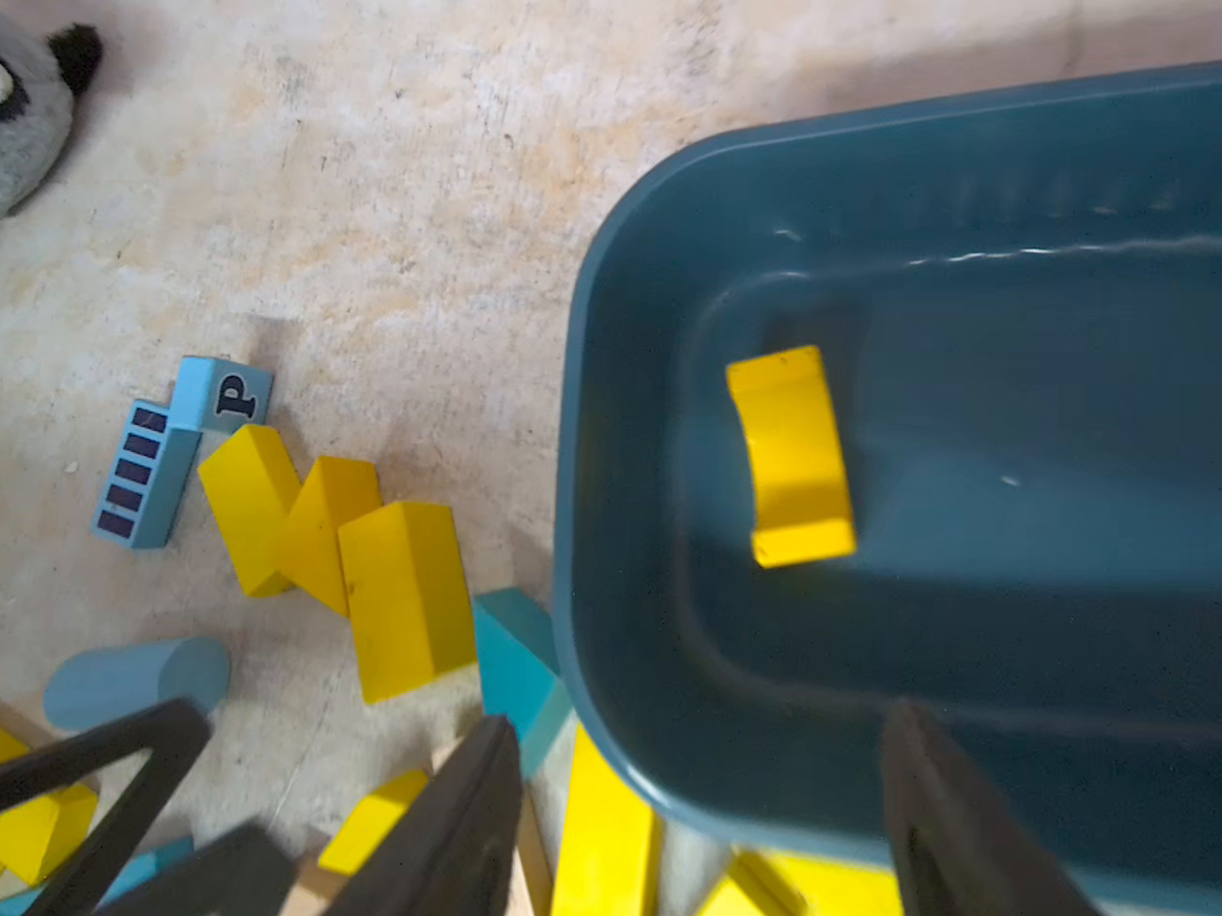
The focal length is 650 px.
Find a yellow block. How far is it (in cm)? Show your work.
Pixel: (780, 384)
Opposite edges: (749, 462), (841, 448)
Size in pixels = √((841 - 749)² + (462 - 448)²) = 93 px
Real size ≈ 2.6 cm
Distance from the camera = focal length × real size / size in pixels = 650 × 2.6 / 93 = 18.2 cm
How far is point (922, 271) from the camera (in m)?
0.21
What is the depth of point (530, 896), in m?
0.20
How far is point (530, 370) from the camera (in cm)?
25.2
